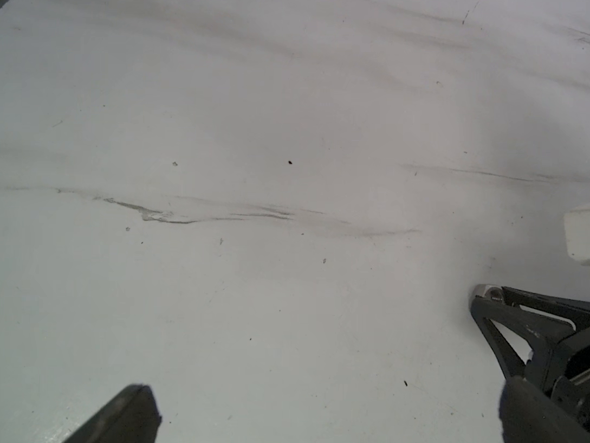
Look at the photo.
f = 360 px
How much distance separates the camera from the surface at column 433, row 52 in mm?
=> 296
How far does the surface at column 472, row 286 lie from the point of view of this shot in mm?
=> 289
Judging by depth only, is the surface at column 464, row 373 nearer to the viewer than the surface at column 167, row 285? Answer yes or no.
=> no
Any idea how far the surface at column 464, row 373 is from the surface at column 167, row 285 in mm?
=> 226
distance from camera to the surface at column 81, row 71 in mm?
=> 227
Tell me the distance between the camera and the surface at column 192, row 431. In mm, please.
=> 232
